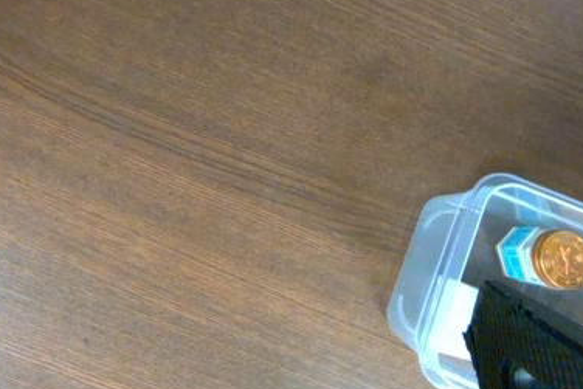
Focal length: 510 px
Exercise: find the lateral displacement from the fingertips to the gold-lidded jar near (563, 262).
22.5cm right
how much further forward from the gripper tips to the gold-lidded jar near (563, 262)
Around 19.6cm
